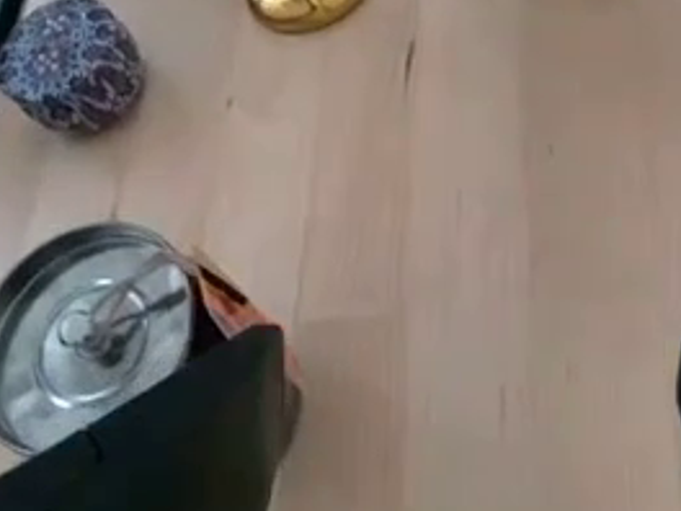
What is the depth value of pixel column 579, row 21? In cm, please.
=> 35.2 cm
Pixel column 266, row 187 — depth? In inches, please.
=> 14.5 in
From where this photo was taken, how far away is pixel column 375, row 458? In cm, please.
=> 30.2 cm
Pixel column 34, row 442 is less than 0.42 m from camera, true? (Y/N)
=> Y
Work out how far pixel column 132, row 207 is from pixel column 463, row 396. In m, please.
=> 0.180 m
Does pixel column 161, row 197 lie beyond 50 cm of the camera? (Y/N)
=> N
